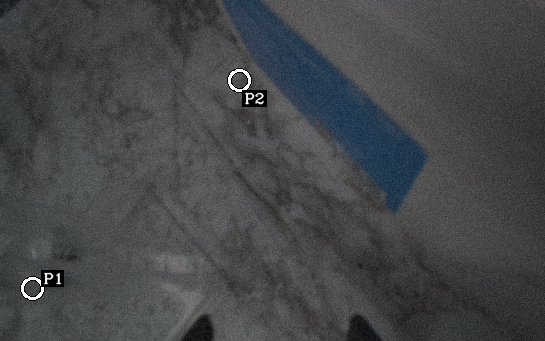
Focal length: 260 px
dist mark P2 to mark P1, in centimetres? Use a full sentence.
Measured point to point, mark P2 and mark P1 are 22.7 cm apart.
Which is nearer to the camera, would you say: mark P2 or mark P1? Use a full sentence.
Mark P2 and mark P1 differ in depth, and the closer of them is mark P1.
